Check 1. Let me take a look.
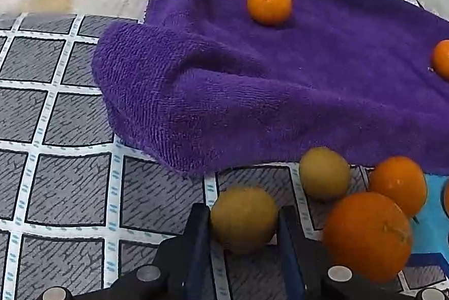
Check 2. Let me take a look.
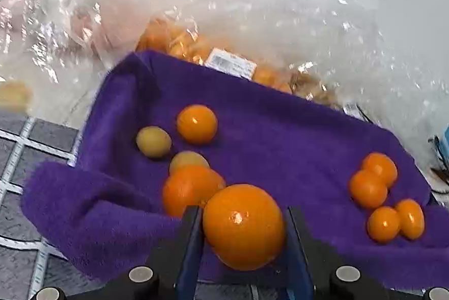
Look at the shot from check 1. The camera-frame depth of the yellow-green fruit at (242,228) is 107 mm.
